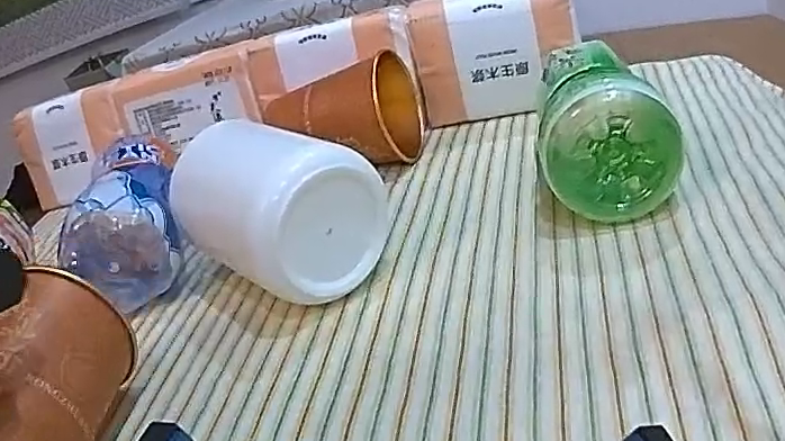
- Suppose the picture is spun 180°: on which side of the green bottle seen at 610,136 does the cup land, left or right?
- Right.
- Panning a tight window horizontally from the green bottle seen at 610,136 toward the cup: is that a pan to the right or left?
- Left.
- After turning the picture upside down, would the cup end up nearer the bottom edge than the green bottle seen at 610,136?
- No.
